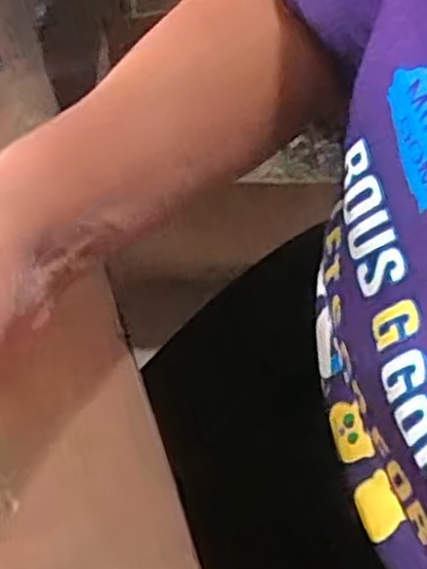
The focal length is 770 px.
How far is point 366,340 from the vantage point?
0.932 feet

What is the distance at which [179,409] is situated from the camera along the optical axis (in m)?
0.581

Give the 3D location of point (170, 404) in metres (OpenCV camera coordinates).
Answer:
(-0.032, 0.087, 0.578)

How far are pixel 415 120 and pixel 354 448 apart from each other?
16.1 centimetres

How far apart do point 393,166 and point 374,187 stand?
0.037 ft

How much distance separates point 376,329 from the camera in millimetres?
279

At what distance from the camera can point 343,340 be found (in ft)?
0.998

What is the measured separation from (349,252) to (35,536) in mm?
161

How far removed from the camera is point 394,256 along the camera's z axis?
0.908 feet

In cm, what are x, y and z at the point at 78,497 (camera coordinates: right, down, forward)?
(-5.4, 8.3, 31.2)

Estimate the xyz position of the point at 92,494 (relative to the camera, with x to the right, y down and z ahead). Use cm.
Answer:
(-4.8, 8.2, 31.2)

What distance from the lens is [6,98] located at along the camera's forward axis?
0.405 metres

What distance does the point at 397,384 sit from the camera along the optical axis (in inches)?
10.41

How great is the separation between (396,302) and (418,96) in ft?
0.231

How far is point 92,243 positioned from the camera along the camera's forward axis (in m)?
0.254

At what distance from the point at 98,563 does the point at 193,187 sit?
0.147 m

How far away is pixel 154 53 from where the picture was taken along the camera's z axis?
302 millimetres
